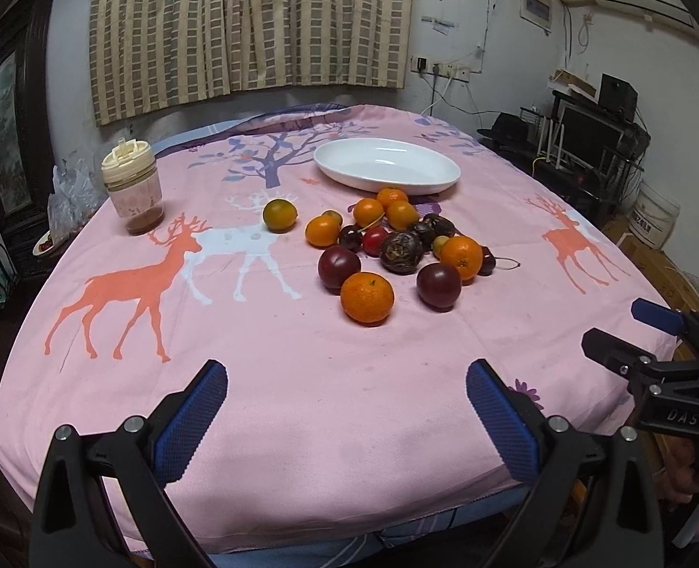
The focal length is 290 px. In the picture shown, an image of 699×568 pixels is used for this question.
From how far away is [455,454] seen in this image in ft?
0.49

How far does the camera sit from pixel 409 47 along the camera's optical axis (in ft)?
3.36

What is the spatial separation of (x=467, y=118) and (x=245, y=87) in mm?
1122

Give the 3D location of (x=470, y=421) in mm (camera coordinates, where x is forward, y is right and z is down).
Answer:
(166, 80, 91)

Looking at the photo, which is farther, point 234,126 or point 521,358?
point 234,126

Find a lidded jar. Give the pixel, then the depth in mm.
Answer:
[133, 186], 286 mm

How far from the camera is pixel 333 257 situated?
25.7 centimetres

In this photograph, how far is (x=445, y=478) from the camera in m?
0.14

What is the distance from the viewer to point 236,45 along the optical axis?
2.604 feet

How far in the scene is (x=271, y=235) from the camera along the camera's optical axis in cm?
33.6

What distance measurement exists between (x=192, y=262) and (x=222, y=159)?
35.7 centimetres

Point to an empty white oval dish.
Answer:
[427, 178]

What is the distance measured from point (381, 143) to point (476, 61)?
1.19 meters

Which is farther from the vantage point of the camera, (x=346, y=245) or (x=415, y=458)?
(x=346, y=245)

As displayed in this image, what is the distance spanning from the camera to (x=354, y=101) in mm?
1181

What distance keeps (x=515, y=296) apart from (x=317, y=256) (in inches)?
8.43

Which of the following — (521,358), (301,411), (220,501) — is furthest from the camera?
(521,358)

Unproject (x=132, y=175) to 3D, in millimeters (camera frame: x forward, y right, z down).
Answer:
(278, -278, -139)

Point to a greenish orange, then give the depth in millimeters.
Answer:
[280, 215], 329 millimeters

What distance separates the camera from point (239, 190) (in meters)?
0.43

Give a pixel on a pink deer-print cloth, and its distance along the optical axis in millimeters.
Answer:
(303, 397), 186 millimeters
